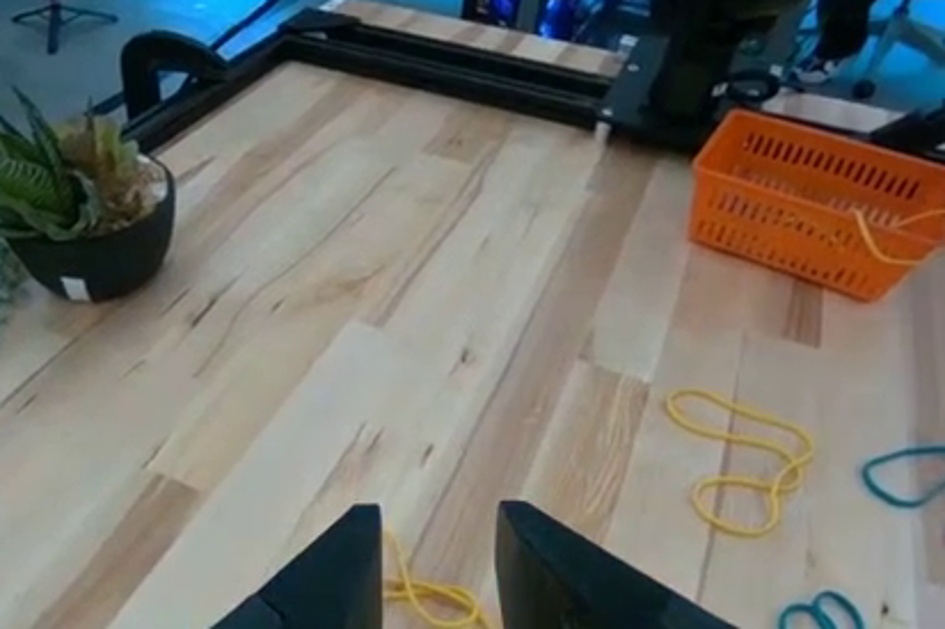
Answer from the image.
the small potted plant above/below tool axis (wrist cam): 2.9 cm up
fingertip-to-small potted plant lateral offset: 17.3 cm to the left
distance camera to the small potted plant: 38.3 cm
